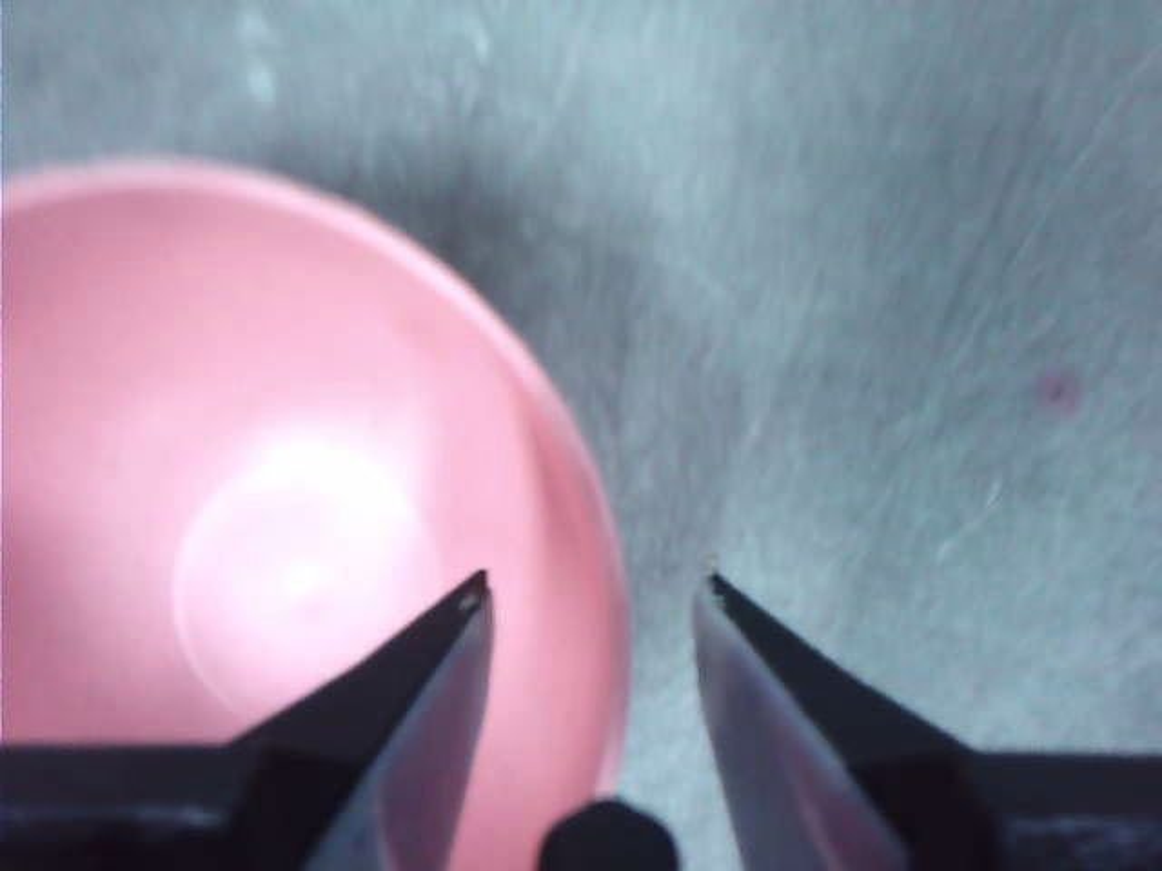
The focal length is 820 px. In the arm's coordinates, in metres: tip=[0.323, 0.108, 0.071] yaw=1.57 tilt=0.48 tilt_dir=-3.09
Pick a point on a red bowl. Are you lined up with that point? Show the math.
Red bowl: pixel (273, 507)
Spot straight below the gripper: (599, 567)
Error right in the image ≈ -0.079 m
Error up in the image ≈ 0.014 m
Image right, in the arm's axes = (cos(yaw), sin(yaw)) = (cos(1.57), sin(1.57)) = (0.001, 1.000)
Image up, in the arm's axes = (-sin(yaw), cos(yaw)) = (-1.000, 0.001)
Move = error right × image right + error up × image up = -0.079 × (0.001, 1.000) + 0.014 × (-1.000, 0.001) = (-0.014, -0.079) m
Target = tip + move = (0.323, 0.108) + (-0.014, -0.079) = (0.309, 0.029) m
Distance to move = √((-0.014)² + (-0.079)²) = 0.080 m
Lined up (within 0.02 m)? 0.080 ≥ 0.02, so no
